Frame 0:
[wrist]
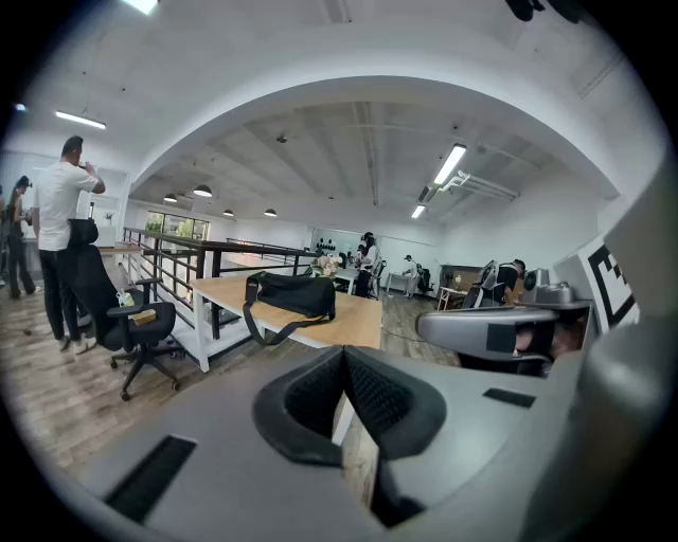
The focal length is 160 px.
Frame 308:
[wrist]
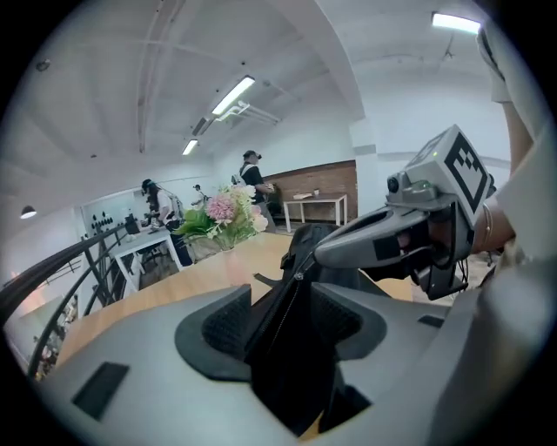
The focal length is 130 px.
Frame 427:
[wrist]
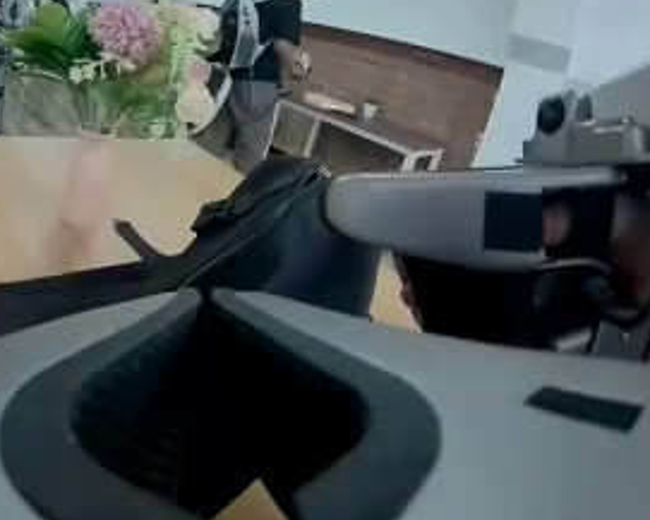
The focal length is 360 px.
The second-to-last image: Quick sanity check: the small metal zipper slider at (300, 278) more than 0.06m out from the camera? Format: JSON {"result": true}
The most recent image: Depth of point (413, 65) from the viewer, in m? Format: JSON {"result_m": 2.74}
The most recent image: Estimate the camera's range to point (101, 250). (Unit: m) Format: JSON {"result_m": 0.38}
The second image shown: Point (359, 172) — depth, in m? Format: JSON {"result_m": 2.35}
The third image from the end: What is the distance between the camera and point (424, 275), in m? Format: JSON {"result_m": 5.51}
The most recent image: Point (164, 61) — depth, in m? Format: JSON {"result_m": 0.27}
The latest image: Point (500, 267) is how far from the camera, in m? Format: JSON {"result_m": 0.13}
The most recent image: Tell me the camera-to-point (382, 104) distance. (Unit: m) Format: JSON {"result_m": 2.97}
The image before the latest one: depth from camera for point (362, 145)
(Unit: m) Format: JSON {"result_m": 2.13}
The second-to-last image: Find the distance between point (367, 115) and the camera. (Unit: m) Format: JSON {"result_m": 1.81}
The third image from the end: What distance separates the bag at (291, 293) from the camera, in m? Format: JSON {"result_m": 0.80}
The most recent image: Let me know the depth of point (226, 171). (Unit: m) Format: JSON {"result_m": 0.75}
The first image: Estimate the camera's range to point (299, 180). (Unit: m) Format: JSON {"result_m": 5.40}
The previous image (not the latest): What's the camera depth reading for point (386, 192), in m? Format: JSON {"result_m": 2.14}
